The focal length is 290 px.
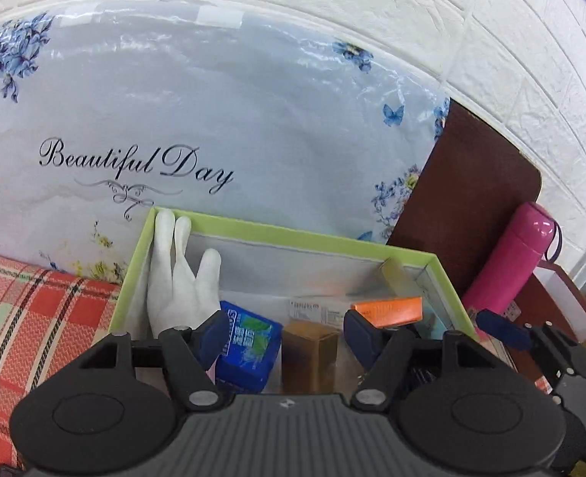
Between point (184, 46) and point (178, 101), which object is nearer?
point (184, 46)

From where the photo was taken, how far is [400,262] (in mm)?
274

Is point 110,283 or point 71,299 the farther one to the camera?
point 110,283

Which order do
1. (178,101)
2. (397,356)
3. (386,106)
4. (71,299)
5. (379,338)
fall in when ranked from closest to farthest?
(397,356), (379,338), (178,101), (386,106), (71,299)

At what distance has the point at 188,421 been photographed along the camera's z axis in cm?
5.0

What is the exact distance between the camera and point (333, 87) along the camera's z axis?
0.18 metres

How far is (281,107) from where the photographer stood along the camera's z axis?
18.1cm

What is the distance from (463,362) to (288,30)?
0.662ft

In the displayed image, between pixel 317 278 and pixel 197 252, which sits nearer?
pixel 197 252

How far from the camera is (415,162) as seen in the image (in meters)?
0.22

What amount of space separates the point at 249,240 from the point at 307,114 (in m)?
0.11

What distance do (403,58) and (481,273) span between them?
273mm

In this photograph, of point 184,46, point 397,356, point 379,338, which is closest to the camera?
point 397,356

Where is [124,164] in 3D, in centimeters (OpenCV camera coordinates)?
(-12.9, -5.8, 18.4)

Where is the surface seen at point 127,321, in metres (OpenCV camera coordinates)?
(-0.098, 0.049, 0.143)

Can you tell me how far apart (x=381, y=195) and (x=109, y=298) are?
0.27 m

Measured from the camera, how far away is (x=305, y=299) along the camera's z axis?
293 mm

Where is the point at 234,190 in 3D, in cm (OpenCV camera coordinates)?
(-4.5, -3.7, 21.3)

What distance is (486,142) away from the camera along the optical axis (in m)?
0.22

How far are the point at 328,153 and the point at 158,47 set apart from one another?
0.476ft

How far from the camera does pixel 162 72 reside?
15.0cm

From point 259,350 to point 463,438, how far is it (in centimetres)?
15.2

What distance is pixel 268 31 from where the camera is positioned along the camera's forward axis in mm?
147
